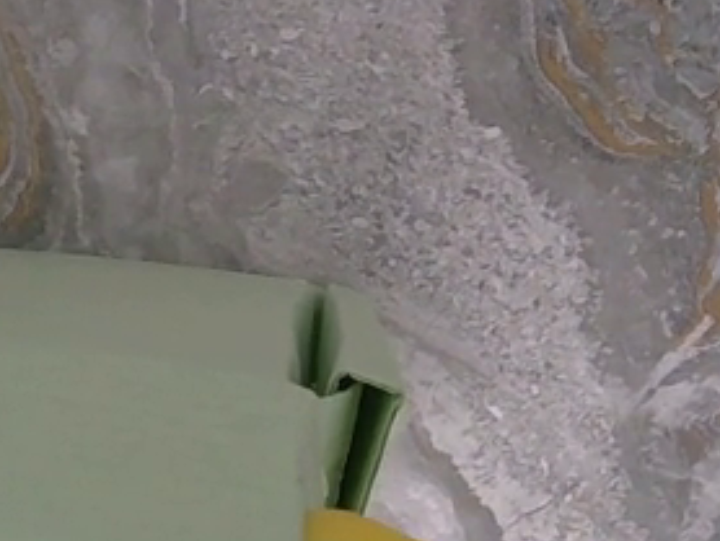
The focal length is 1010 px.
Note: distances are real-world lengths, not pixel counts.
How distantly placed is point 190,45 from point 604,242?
9.6cm

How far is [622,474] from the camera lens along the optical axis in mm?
220

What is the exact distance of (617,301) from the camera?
21.6 centimetres

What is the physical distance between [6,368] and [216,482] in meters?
0.025

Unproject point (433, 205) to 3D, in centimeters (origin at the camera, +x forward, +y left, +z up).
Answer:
(21.4, -1.5, 1.4)

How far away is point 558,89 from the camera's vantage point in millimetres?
212

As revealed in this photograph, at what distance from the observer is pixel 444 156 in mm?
213

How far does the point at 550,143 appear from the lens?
0.698 feet

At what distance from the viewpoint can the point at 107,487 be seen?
8.5 cm

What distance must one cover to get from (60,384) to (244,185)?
0.396 feet

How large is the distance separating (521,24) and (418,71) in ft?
0.077

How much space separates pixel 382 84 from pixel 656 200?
6.2 centimetres

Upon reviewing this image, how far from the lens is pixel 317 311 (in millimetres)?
199

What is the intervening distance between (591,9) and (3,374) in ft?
0.509

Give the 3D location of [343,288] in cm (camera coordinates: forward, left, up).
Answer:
(21.2, 0.4, -0.4)

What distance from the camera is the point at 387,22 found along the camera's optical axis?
21.0 cm

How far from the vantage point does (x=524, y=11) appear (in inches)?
8.27

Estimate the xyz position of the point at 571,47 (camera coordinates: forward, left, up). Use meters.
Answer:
(0.211, -0.044, 0.046)
